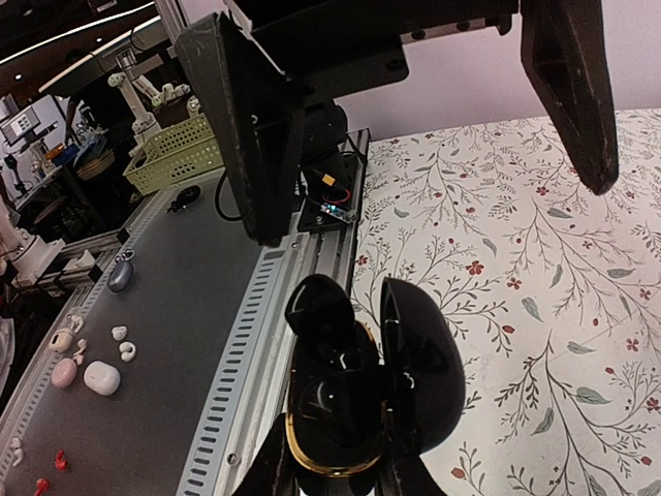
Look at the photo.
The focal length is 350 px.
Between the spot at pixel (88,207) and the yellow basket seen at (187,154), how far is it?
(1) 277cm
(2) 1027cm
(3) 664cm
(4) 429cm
(1)
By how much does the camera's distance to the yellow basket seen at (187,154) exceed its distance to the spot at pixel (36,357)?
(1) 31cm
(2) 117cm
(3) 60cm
(1)
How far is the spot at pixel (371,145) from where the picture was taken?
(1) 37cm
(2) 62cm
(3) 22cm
(2)
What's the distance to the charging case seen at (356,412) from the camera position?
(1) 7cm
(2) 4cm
(1)
